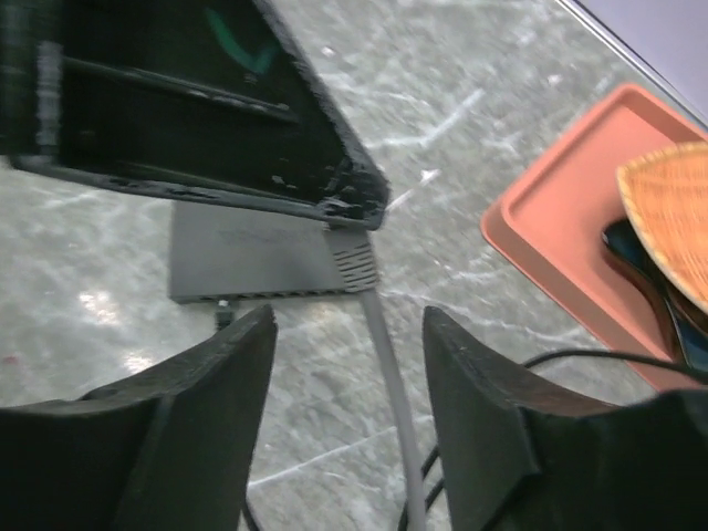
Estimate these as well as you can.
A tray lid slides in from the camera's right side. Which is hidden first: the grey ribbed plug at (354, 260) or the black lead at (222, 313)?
the grey ribbed plug
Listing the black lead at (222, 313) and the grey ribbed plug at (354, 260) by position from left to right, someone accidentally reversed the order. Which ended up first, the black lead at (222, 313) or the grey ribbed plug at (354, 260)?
the grey ribbed plug
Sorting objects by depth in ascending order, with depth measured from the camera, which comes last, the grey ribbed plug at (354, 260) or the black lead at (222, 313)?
the black lead
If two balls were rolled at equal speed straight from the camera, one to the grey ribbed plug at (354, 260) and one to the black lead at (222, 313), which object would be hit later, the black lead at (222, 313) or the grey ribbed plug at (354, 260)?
the black lead
